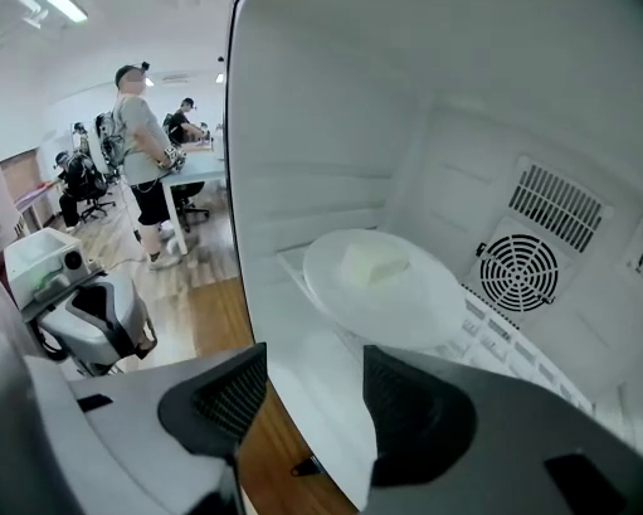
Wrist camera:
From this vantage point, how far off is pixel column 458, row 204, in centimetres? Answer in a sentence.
Looking through the camera, pixel column 458, row 204 is about 18.3 centimetres away.

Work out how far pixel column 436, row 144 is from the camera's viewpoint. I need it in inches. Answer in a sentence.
Seen from the camera, pixel column 436, row 144 lies at a depth of 7.0 inches.

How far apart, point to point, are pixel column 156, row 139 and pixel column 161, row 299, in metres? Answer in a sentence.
Pixel column 156, row 139 and pixel column 161, row 299 are 1.240 metres apart.

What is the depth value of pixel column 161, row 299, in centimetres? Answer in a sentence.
The camera sees pixel column 161, row 299 at a depth of 123.3 centimetres.

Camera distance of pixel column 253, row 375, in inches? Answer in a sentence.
The distance from the camera to pixel column 253, row 375 is 3.1 inches.

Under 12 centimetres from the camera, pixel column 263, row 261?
No

